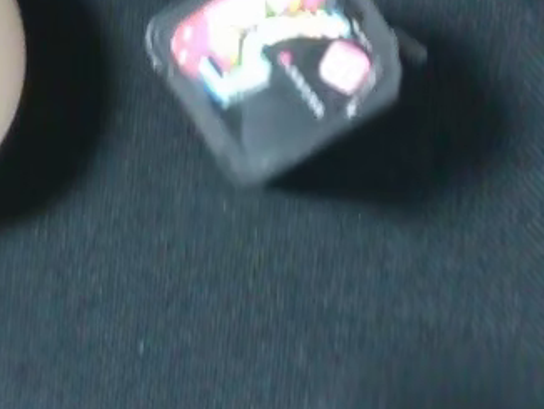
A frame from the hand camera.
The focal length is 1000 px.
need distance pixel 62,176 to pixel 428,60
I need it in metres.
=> 0.109m.
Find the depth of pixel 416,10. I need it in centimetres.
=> 28.9cm.
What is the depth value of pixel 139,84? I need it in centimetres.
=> 28.8cm.
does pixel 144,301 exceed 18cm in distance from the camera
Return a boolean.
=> True
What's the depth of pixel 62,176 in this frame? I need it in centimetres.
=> 28.8cm.
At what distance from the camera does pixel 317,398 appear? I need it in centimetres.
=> 29.2cm.
